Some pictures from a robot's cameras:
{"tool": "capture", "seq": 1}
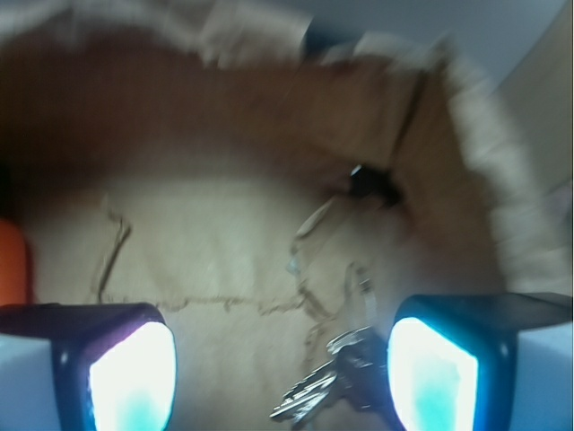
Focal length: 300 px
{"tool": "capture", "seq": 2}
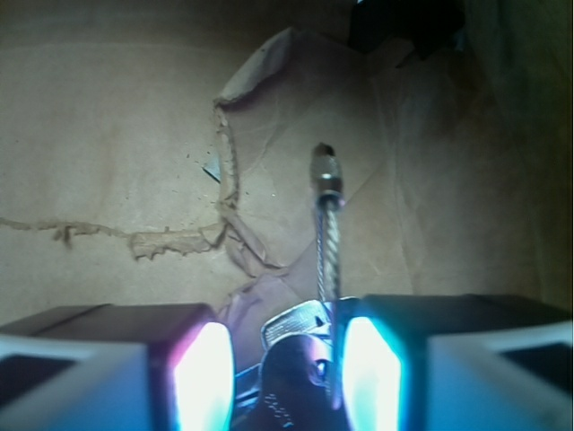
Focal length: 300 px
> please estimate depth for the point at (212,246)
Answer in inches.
Roughly 3.2 in.
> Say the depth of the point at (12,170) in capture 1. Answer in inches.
Roughly 5.8 in.
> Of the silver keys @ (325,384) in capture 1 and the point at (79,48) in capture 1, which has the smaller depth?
The point at (79,48) in capture 1.
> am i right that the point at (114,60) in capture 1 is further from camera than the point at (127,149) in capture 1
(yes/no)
No.
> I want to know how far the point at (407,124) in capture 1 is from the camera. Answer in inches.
Roughly 4.5 in.
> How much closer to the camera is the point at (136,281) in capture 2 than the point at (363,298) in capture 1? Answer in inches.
3.8 in.
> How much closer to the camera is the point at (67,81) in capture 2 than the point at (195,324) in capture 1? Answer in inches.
2.4 in.
